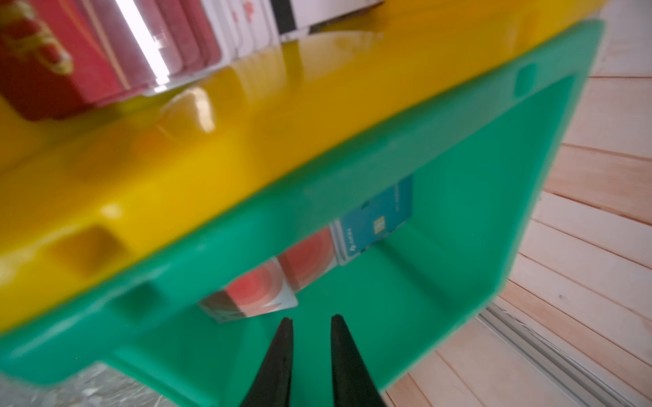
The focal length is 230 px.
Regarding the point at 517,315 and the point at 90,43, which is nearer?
the point at 90,43

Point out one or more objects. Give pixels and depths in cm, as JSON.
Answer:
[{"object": "green bin", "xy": [423, 282], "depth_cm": 13.3}, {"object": "red circle", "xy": [254, 299], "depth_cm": 13.3}, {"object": "blue card", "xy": [377, 218], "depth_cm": 14.0}]

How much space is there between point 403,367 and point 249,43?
0.14 m

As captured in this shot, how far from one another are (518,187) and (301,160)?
98mm

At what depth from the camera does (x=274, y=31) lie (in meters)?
0.08

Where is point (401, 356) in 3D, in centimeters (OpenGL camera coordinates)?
(4.4, -7.1, -10.9)

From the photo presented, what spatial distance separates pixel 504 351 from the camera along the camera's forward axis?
1.430ft

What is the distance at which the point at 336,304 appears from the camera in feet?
0.45

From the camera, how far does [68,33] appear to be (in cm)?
6.4

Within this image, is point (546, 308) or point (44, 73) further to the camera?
point (546, 308)

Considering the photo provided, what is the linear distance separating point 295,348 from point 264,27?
0.14 m

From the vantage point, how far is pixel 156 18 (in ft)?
0.22

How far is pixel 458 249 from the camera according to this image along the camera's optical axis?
0.423ft

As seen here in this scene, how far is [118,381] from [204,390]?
0.08 meters

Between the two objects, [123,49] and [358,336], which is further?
[358,336]

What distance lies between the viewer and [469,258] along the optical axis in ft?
0.41

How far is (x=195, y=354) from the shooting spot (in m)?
0.11

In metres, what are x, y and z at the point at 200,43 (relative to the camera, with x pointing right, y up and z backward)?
(-0.036, 0.048, -0.073)
